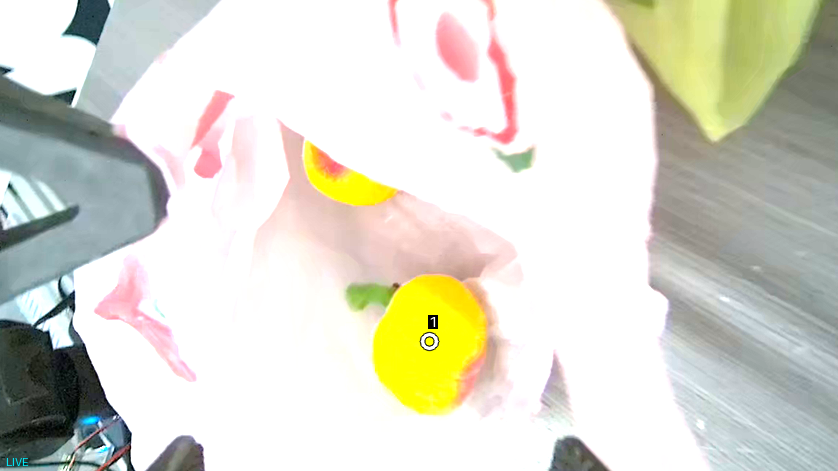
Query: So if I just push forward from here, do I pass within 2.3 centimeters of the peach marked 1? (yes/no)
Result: no
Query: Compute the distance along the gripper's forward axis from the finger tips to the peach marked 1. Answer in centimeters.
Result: 8.9 centimeters
